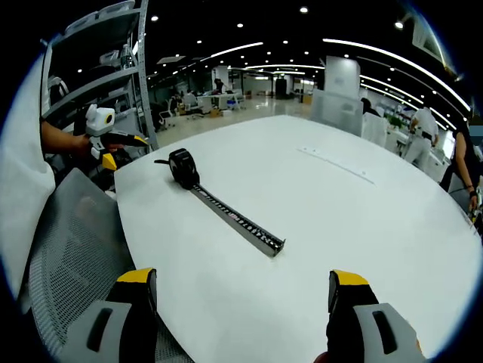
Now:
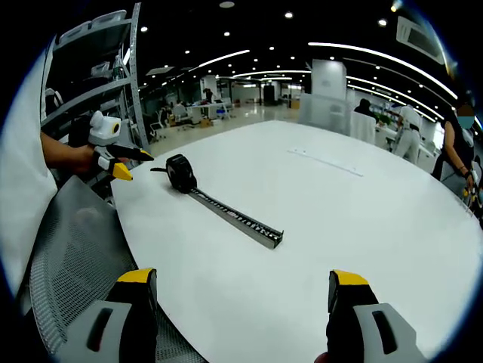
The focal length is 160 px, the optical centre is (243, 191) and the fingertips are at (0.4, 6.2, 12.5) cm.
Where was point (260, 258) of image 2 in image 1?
[260, 265]
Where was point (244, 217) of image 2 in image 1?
[246, 220]
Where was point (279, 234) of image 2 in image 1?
[280, 242]
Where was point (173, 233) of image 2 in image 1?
[172, 232]
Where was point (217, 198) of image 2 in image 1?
[219, 197]
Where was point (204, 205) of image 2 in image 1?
[206, 204]
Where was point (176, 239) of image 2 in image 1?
[174, 239]
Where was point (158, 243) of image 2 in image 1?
[156, 242]
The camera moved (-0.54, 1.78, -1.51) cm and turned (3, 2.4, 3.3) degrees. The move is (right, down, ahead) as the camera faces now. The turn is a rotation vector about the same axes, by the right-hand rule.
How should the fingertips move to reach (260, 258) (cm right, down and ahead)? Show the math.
Match in image 1: (260, 265)
Lens distortion: too large to triangulate
Estimated depth ≈ 21.6 cm
Right of the camera ≈ 2.4 cm
Down from the camera ≈ 9.5 cm
Offset = (right, down, depth) - fingertips = (2.4, 9.5, 21.6) - (0.4, 6.2, 12.5) = (2.0, 3.3, 9.1) cm
If I closed now, would that point be between the fingertips? no
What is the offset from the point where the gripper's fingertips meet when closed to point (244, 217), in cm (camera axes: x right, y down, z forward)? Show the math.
Match in image 1: (246, 220)
Lens distortion: small
Without the rotation = (246, 220) rotated by (-3, -2.4, -3.3) degrees = (241, 229)
Parallax in y = 229 - 217 = 12 px
Pixels from centre = 229 - 191 = 38 px
Depth = (focal length × move down - pixels from centre × move ahead) / parallax = (160 × 1.78 - 38 × (-1.51)) / 12 = (284.8 - (-57.38)) / 12 = 342.18 / 12 = 28.5 cm
Right of the camera = (x - centre x) × depth / focal length = (244 - 243) × 28.5 / 160 = 0.2 cm
Down from the camera = (y - centre y) × depth / focal length = (217 - 191) × 28.5 / 160 = 4.6 cm
Offset = (right, down, depth) - fingertips = (0.2, 4.6, 28.5) - (0.4, 6.2, 12.5) = (-0.2, -1.6, 16.0) cm
If I closed now, would that point be between the fingertips? no
